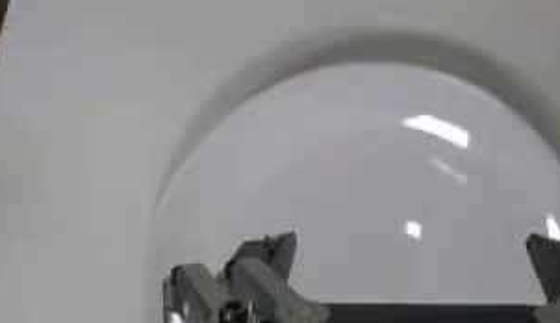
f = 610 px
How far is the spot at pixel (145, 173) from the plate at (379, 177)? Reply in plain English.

It comes to 16.5 cm.

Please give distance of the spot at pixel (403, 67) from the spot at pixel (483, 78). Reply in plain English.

6.7 cm

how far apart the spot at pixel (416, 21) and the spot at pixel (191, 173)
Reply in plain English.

About 18.7 cm apart.

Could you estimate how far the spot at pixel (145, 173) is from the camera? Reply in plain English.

45.2 cm.

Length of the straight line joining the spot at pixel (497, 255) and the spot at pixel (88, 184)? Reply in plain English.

Around 29.7 cm, point to point.

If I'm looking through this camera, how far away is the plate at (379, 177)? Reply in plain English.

Approximately 43.2 cm.

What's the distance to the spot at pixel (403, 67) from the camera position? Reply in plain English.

Looks like 40.1 cm.

